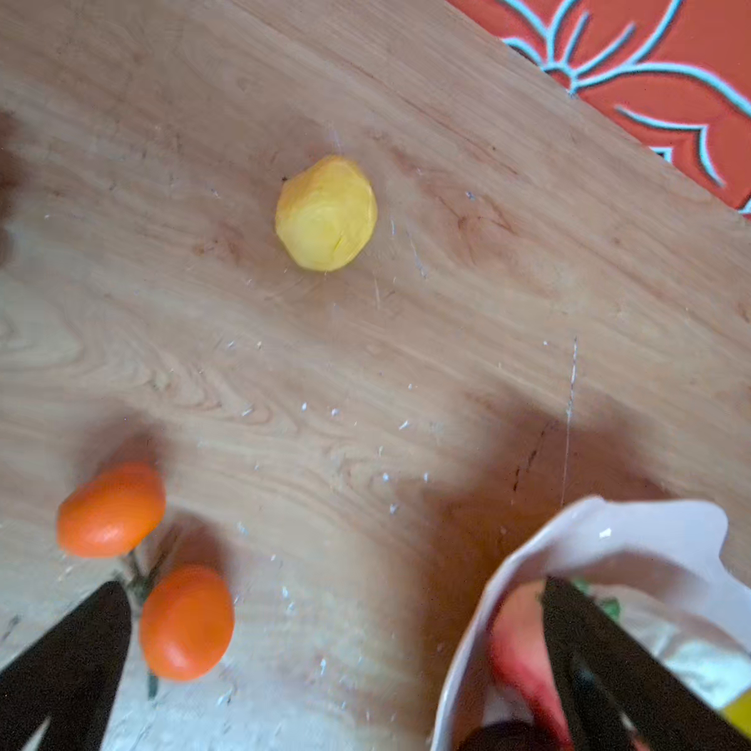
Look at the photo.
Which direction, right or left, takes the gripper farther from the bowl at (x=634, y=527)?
Left.
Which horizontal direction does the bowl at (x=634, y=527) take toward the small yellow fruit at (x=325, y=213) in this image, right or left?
Left.
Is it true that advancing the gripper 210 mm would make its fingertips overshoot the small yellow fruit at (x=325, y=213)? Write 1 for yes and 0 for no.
1
